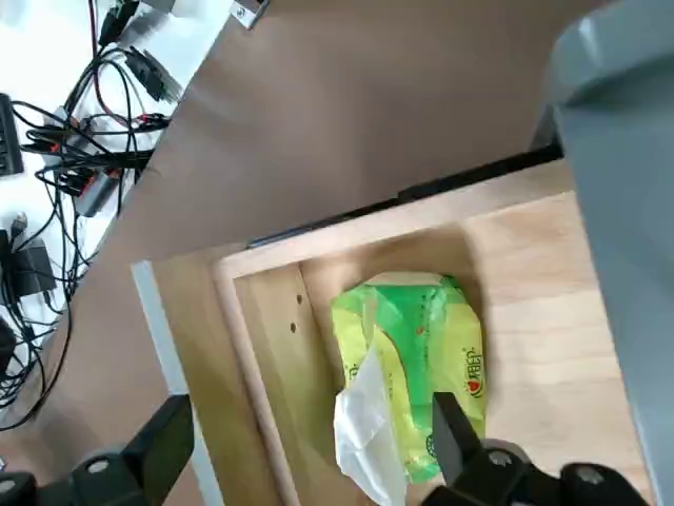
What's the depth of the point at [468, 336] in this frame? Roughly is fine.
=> The point at [468, 336] lies at roughly 259 millimetres from the camera.
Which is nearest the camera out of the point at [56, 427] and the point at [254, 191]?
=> Of the point at [56, 427] and the point at [254, 191], the one in front from the camera's view is the point at [254, 191].
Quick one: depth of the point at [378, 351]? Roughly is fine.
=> The camera sees the point at [378, 351] at a depth of 250 millimetres.
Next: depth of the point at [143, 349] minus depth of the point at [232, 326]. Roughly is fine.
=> The camera's distance to the point at [143, 349] is greater than its distance to the point at [232, 326] by 420 millimetres.
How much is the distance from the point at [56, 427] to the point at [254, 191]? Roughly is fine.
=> The point at [56, 427] and the point at [254, 191] are 694 millimetres apart.
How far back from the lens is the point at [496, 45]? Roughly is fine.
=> Seen from the camera, the point at [496, 45] lies at a depth of 414 millimetres.
